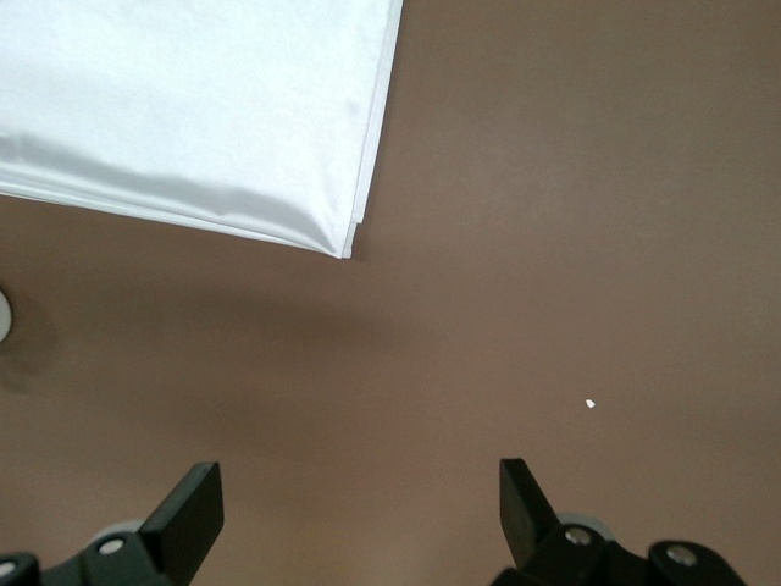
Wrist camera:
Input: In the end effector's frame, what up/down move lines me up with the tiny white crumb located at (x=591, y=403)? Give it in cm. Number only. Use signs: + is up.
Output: -10.1
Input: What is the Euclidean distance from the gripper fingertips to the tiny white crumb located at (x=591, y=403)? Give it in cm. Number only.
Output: 42.7
